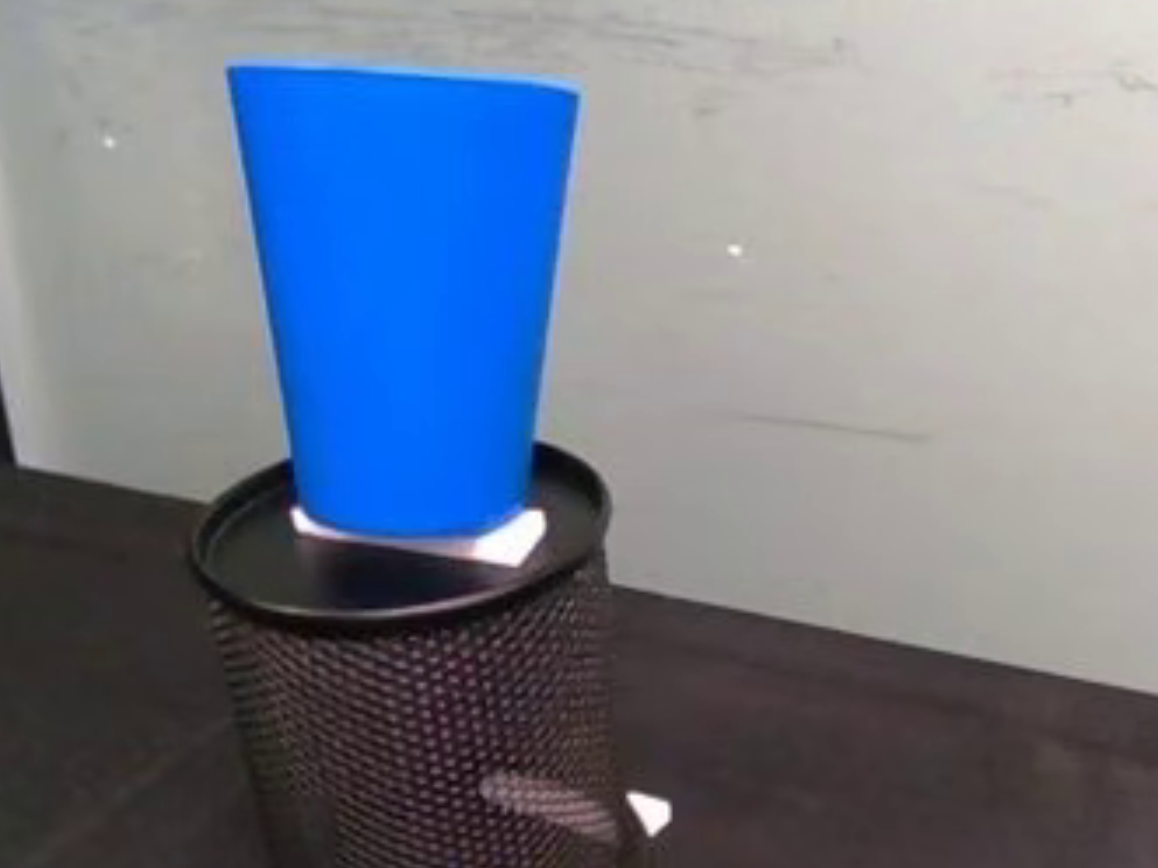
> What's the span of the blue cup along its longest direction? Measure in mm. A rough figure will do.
81 mm
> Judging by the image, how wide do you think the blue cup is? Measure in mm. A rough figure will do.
49 mm
